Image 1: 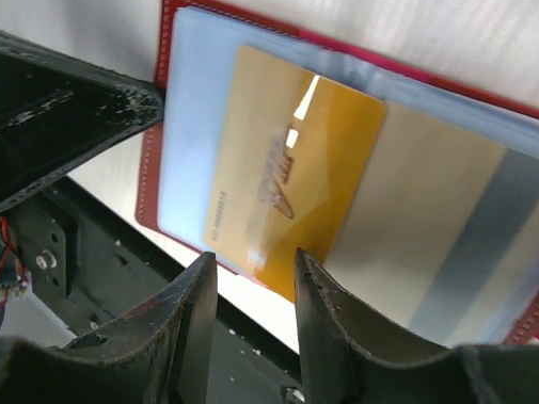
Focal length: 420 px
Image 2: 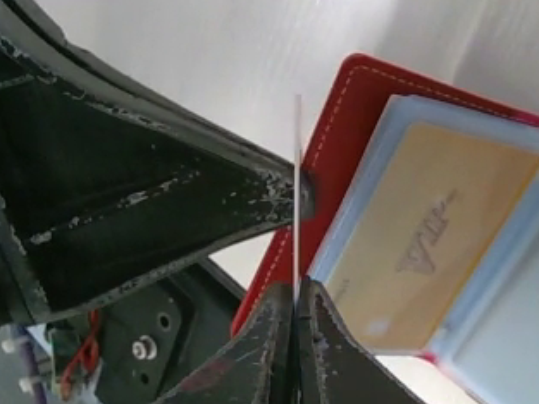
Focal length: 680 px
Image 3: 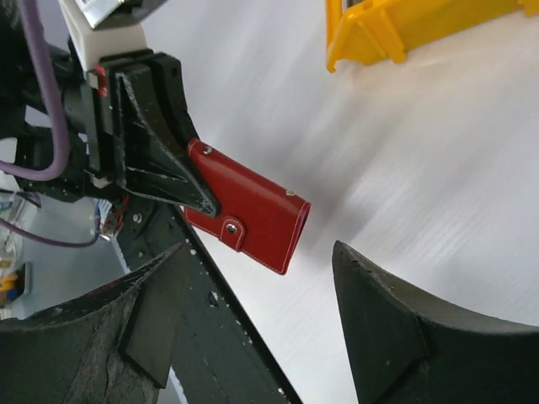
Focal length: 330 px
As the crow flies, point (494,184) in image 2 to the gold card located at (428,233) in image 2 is three centimetres.
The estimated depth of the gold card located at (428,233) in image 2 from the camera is twenty-one centimetres.
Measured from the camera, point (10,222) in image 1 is twenty-eight centimetres away.
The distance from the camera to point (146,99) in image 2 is eighteen centimetres.
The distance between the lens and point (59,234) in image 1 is twenty-five centimetres.
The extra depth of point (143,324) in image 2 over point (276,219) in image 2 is seventeen centimetres.
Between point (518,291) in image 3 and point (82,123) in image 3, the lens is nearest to point (518,291) in image 3.
